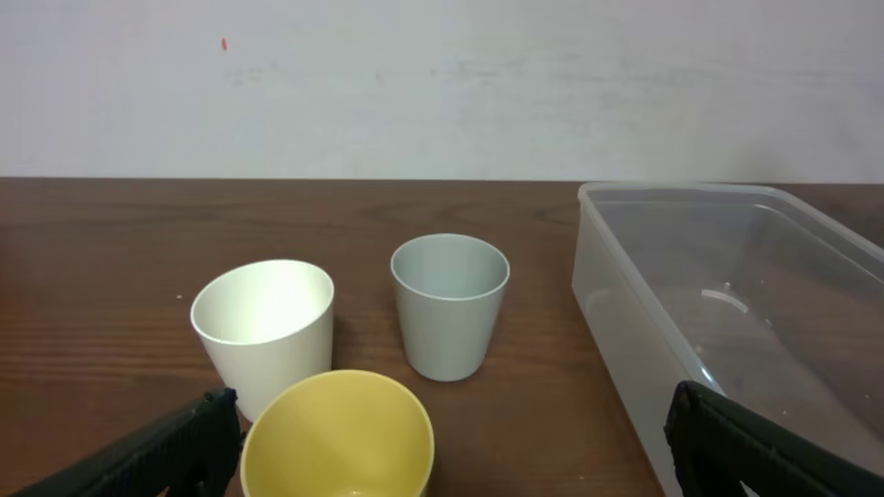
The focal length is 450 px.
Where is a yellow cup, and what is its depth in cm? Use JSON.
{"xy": [339, 441], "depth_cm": 22.7}
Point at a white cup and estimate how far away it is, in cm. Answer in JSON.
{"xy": [449, 268], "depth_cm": 32.9}
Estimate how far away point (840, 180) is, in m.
0.629
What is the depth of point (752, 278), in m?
0.395
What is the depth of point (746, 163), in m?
0.608
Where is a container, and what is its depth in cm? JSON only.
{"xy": [728, 287], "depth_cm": 41.7}
